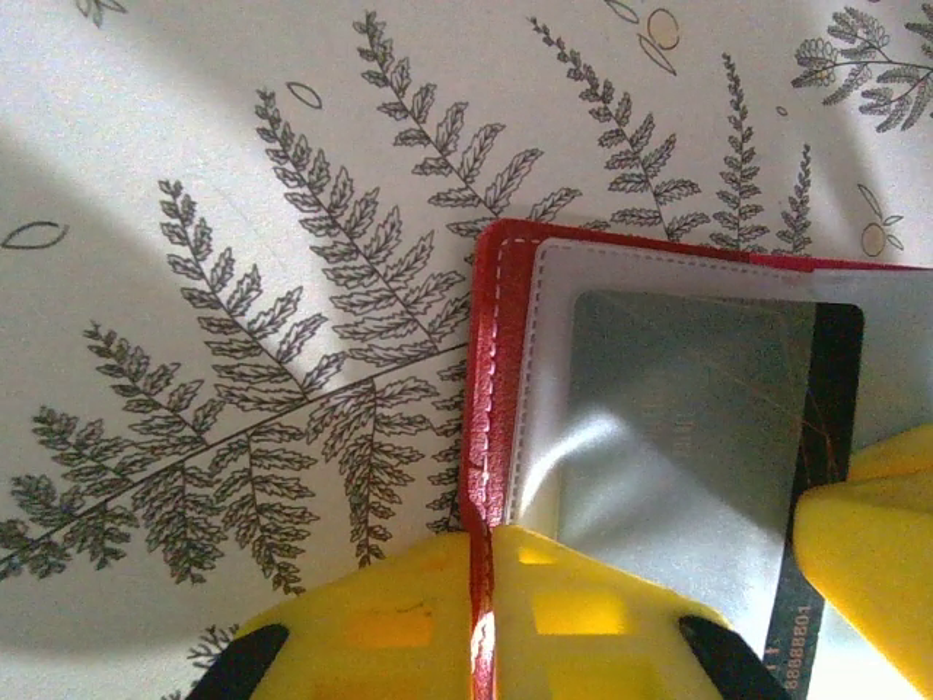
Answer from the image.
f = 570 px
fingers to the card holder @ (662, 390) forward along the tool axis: 18 millimeters
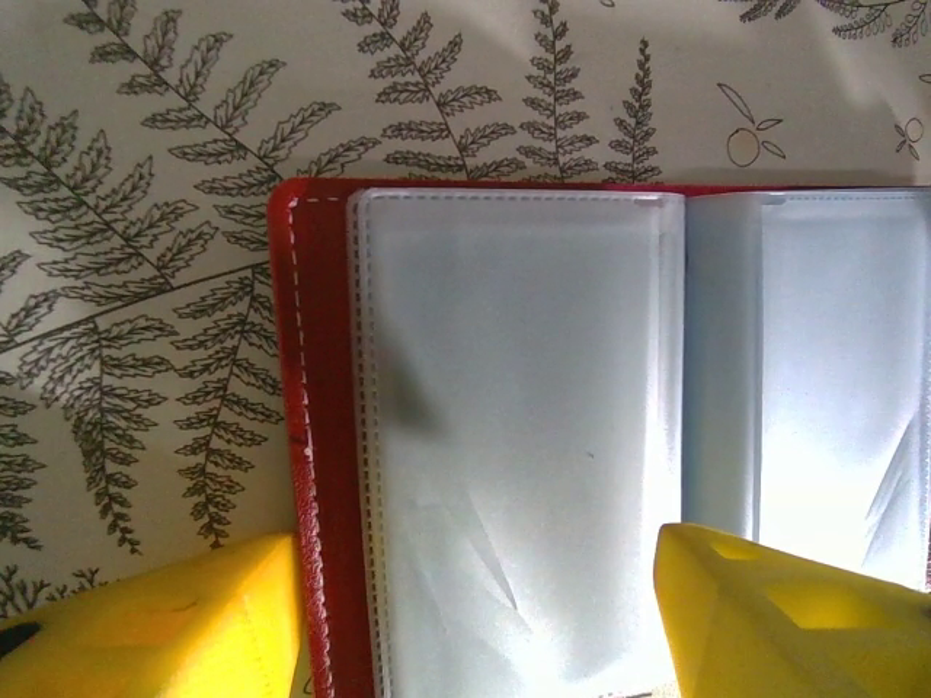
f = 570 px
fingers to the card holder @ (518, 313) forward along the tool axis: 15 millimeters
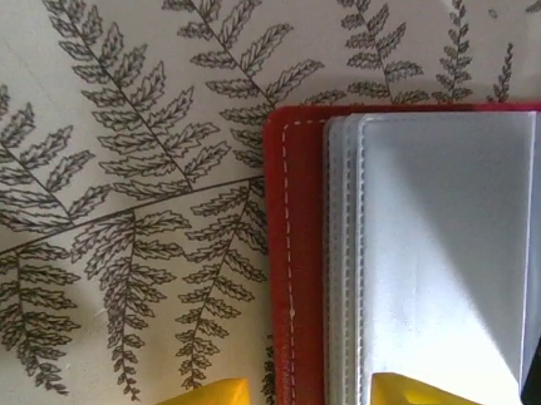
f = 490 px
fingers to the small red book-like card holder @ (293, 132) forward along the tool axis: 22 millimeters
